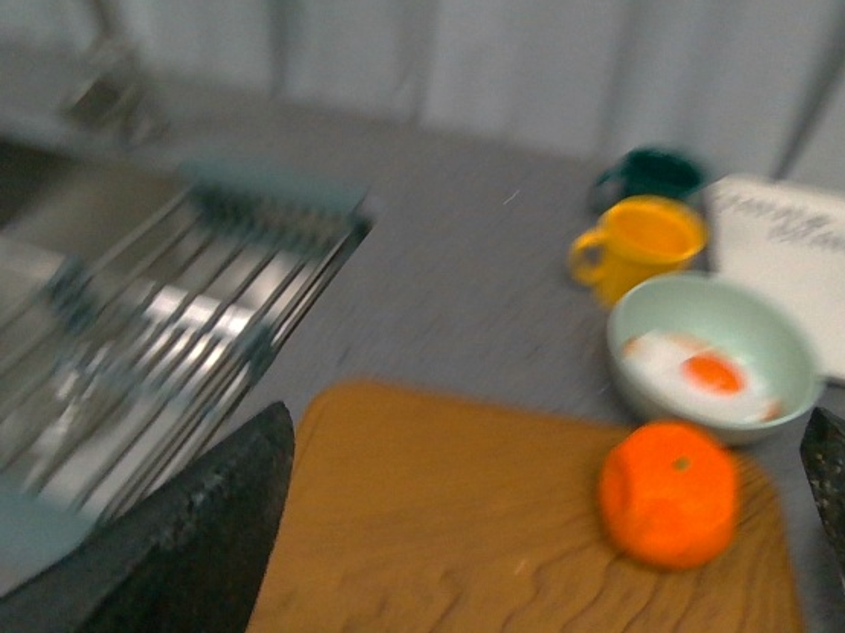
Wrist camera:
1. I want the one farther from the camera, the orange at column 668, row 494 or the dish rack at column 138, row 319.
the dish rack
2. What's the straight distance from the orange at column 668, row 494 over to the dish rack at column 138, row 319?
44.6 cm
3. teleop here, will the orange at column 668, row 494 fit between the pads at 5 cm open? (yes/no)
no
